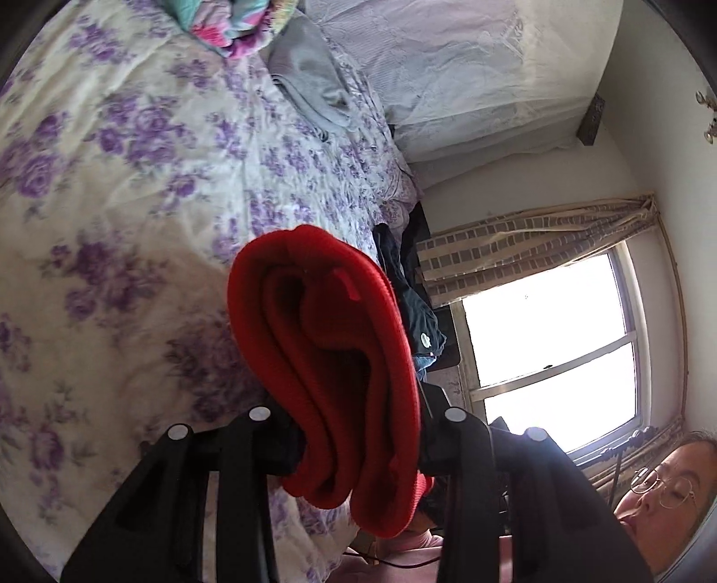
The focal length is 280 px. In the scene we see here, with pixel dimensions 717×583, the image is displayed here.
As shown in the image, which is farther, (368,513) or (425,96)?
(425,96)

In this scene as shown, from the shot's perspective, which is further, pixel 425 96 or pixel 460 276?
pixel 460 276

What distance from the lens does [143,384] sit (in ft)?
0.305

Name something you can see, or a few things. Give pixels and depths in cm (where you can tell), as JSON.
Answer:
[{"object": "bright window", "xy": [550, 336]}, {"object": "red pants", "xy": [322, 323], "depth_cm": 8.6}]

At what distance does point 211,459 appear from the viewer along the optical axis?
65 millimetres

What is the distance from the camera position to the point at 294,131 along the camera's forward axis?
1.204ft

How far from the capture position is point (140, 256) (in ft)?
0.346

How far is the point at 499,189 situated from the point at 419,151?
18.96 inches

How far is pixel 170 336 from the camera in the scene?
11.6 cm

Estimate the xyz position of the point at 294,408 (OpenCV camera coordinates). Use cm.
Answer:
(-2.0, 3.7, 8.3)

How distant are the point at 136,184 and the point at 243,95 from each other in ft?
0.649

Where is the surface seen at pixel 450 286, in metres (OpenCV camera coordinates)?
(0.405, -0.035, 1.136)

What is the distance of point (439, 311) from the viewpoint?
120.6cm

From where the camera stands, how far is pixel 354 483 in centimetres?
8.8

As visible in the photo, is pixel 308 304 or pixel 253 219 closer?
pixel 308 304

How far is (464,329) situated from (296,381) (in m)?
1.257

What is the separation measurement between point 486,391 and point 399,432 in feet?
4.254

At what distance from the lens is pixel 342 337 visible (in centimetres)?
8.5
